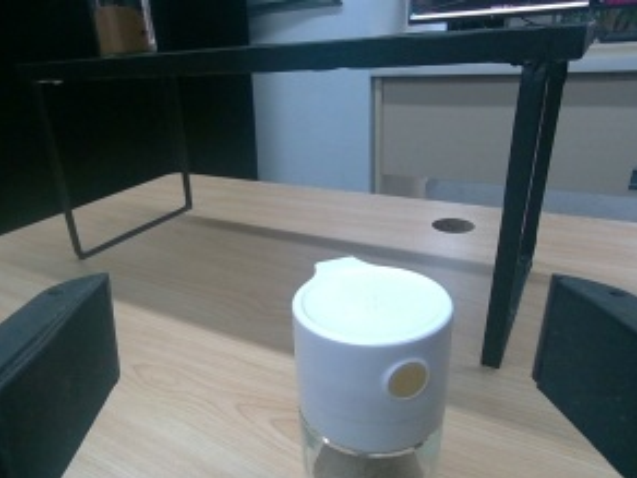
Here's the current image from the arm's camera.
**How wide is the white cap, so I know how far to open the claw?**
0.065 m

